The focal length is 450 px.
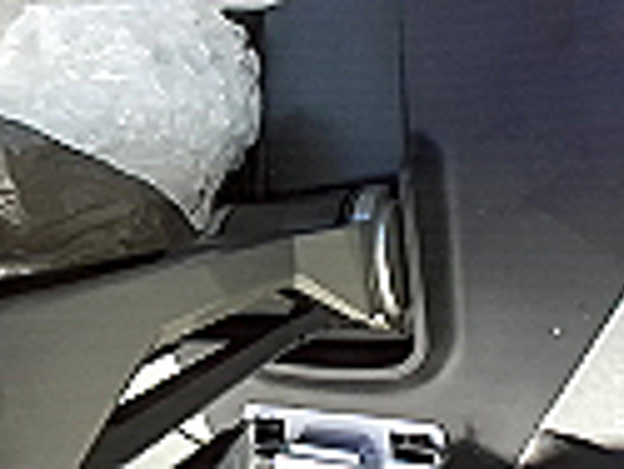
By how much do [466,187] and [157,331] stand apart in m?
0.29

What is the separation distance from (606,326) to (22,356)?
0.36 m

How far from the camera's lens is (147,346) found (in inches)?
6.48

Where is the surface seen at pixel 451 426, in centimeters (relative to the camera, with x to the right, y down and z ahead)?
(11.6, 16.0, 36.9)

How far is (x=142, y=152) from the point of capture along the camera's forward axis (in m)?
0.36

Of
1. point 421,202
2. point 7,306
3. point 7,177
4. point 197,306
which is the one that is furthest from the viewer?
point 421,202

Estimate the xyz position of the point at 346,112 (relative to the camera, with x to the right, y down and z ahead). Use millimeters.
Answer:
(37, -127, 467)

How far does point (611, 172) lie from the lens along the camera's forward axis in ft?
1.13

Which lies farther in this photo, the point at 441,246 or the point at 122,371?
the point at 441,246

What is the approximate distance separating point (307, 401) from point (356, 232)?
21.3cm

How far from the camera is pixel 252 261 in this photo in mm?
220

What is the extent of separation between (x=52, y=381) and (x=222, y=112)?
1.034 feet

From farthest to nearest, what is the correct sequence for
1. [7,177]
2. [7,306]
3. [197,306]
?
[7,177], [197,306], [7,306]

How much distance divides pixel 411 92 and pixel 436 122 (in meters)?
0.04

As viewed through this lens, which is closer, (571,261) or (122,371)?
(122,371)

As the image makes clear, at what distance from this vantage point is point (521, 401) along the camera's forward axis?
34.9 centimetres

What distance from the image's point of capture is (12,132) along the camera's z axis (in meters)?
0.31

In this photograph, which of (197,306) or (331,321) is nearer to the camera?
(197,306)

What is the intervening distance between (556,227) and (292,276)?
23.6 cm

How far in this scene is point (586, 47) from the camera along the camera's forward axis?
35.2cm

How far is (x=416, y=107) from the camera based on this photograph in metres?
0.40

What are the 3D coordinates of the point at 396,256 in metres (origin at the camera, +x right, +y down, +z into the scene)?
(0.066, 0.017, 0.347)

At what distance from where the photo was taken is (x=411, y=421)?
15.19 inches
